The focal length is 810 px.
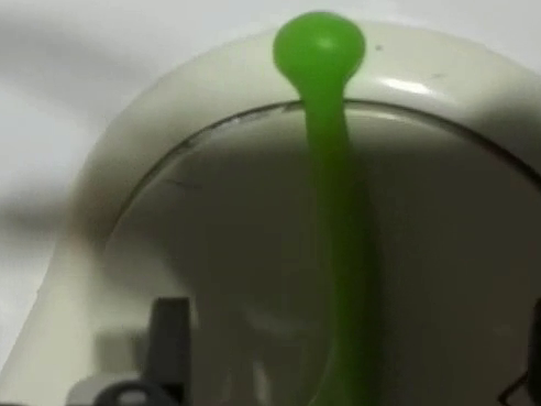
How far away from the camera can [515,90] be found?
0.184m

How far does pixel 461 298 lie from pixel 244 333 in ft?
0.182

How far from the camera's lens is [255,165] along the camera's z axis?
0.628 ft

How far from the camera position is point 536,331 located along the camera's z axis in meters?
0.165

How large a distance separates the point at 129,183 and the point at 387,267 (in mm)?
68

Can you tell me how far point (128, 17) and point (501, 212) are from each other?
9.9 cm

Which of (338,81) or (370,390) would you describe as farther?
(370,390)

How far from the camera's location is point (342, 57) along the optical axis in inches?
6.83

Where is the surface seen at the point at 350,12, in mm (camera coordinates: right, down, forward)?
(18, -43, 186)

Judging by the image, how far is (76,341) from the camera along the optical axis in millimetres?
225

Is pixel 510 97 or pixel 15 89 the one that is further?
pixel 15 89

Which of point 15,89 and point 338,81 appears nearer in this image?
point 338,81

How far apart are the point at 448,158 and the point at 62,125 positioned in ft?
0.318

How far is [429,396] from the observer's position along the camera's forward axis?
21.3 centimetres

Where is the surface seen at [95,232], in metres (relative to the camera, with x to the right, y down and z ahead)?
(-0.046, 0.008, 0.210)

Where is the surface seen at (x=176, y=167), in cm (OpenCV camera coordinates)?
(-2.3, -0.8, 19.6)

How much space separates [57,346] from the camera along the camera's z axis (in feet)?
0.749

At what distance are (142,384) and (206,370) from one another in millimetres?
100

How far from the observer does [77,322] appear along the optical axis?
22.2cm

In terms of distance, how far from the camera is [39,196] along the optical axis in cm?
21.7

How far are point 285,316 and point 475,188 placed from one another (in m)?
0.057
